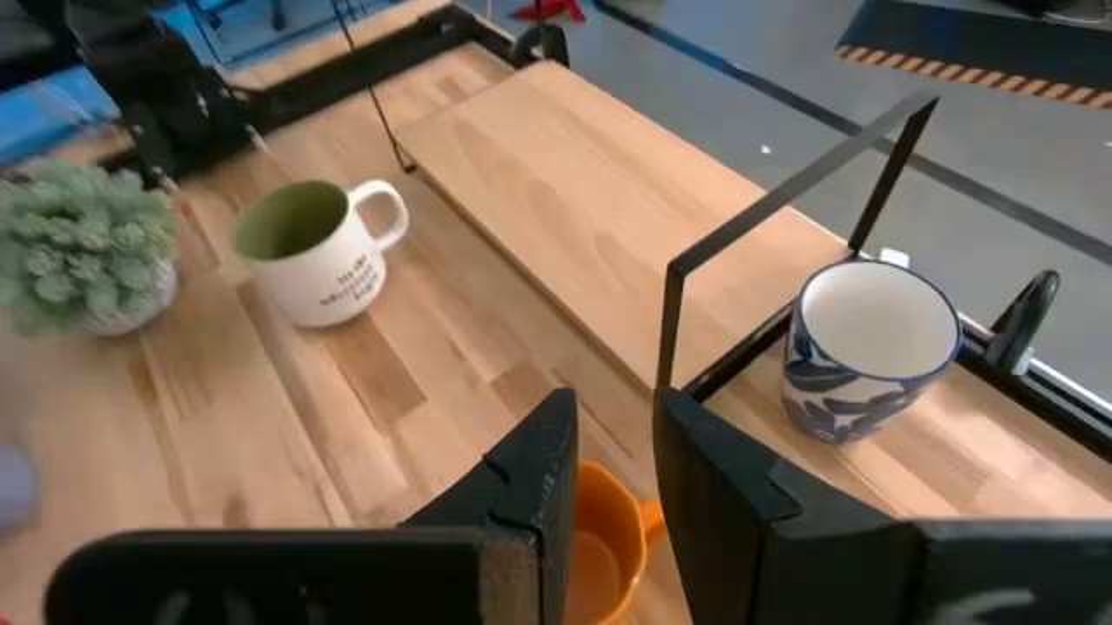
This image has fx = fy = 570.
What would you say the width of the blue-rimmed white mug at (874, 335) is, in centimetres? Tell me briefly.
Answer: The blue-rimmed white mug at (874, 335) has a width of 8.4 cm.
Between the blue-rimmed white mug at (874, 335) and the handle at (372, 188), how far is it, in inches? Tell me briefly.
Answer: distance from the handle at (372, 188) to the blue-rimmed white mug at (874, 335) is roughly 15.5 in
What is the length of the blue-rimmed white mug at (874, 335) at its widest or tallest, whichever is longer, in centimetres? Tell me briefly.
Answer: Measured end to end, the blue-rimmed white mug at (874, 335) is approximately 11.9 cm.
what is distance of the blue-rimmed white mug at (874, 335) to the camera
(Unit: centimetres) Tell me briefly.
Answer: Along the camera's viewing axis, the blue-rimmed white mug at (874, 335) is 31.6 cm out.
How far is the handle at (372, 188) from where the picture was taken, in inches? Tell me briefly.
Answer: The handle at (372, 188) is at a depth of 18.9 in.
